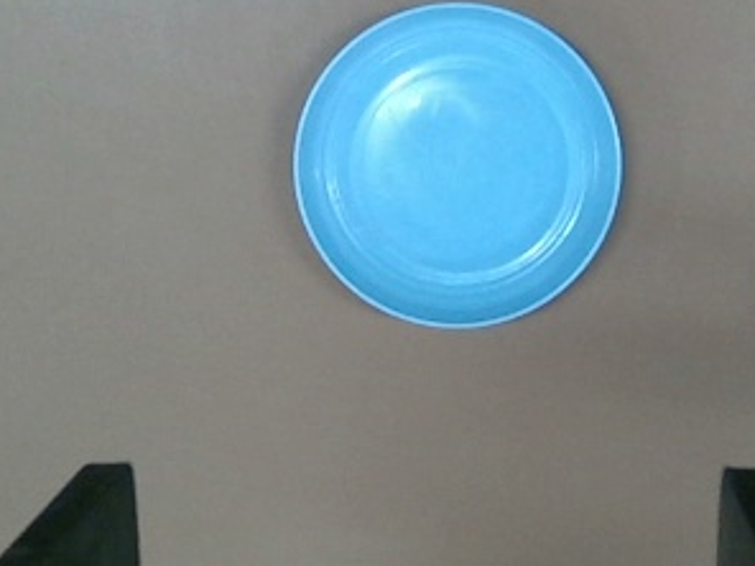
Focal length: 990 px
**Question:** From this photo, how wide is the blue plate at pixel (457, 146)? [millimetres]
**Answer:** 198 mm wide.

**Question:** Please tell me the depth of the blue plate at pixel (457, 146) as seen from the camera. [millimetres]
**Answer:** 622 mm or so.

